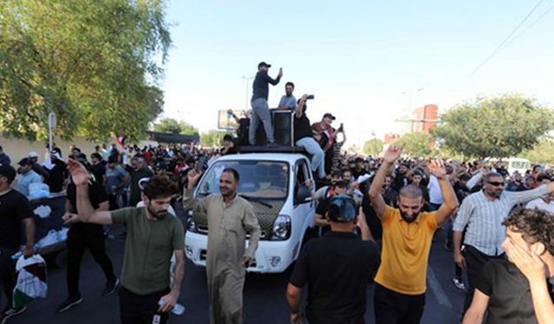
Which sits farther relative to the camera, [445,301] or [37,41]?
[37,41]

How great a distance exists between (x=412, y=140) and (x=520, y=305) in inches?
2953

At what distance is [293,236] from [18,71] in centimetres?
1368

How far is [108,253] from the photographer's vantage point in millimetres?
6891

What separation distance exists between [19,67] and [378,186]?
1527 cm

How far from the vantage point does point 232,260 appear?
352 cm

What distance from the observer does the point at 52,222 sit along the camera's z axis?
6051 millimetres

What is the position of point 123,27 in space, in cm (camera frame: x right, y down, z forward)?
(-766, -673, 1861)

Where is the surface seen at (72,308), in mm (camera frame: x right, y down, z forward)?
(-2479, 1771, 4520)

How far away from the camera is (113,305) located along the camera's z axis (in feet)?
15.3

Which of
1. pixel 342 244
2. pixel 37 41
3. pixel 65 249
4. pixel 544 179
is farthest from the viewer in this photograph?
pixel 37 41

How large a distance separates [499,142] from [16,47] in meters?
31.4

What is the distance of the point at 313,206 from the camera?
6.65m

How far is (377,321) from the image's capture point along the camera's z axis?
3133 millimetres

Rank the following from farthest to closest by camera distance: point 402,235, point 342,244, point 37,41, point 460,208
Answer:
1. point 37,41
2. point 460,208
3. point 402,235
4. point 342,244

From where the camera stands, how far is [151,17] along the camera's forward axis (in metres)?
20.3

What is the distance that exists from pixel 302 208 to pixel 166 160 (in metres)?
10.7

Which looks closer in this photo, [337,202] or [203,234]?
[337,202]

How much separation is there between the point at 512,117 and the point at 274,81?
28.1m

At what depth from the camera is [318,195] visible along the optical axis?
229 inches

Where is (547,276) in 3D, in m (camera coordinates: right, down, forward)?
(1.30, 0.55, 1.80)

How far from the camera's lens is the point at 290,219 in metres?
5.02
